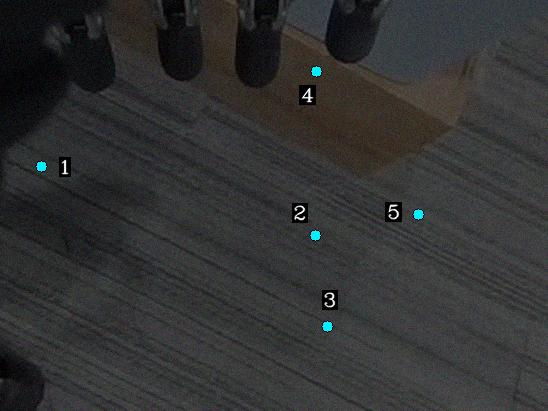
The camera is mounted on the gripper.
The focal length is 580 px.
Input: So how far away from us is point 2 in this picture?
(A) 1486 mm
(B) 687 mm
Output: B
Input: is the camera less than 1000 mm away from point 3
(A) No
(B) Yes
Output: B
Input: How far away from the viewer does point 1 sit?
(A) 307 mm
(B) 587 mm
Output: B
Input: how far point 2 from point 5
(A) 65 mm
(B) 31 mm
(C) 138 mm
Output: C
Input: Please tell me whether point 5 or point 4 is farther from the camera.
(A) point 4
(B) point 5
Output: B
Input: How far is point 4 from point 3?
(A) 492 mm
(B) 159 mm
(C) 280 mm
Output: C
